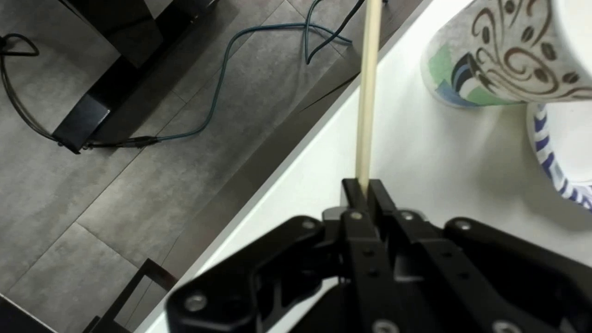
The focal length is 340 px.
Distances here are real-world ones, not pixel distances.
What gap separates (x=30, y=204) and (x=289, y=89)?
0.816m

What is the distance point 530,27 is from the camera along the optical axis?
0.465ft

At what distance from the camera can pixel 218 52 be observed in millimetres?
1020

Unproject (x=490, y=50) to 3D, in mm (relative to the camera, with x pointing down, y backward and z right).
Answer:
(-58, -168, 95)

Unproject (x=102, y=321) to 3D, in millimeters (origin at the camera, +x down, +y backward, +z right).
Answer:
(145, -320, -184)

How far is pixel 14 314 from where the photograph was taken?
3.149 ft

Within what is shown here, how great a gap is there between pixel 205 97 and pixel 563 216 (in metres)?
0.938

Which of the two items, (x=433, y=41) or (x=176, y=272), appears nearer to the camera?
(x=433, y=41)

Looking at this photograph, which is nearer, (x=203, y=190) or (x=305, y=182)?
(x=305, y=182)

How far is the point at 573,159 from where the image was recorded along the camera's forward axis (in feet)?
0.870

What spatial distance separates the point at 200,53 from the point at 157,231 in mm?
555

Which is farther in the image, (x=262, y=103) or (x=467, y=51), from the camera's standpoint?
(x=262, y=103)

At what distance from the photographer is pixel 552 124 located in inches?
10.26

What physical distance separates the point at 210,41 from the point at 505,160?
37.03 inches

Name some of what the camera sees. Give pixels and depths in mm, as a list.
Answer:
- chopsticks (367, 102): 157 mm
- cup (503, 55): 161 mm
- bowl (548, 154): 222 mm
- table (430, 161): 243 mm
- floor (152, 199): 1028 mm

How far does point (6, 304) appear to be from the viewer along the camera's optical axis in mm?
956

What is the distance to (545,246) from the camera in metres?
0.266

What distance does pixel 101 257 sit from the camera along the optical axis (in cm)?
101.0
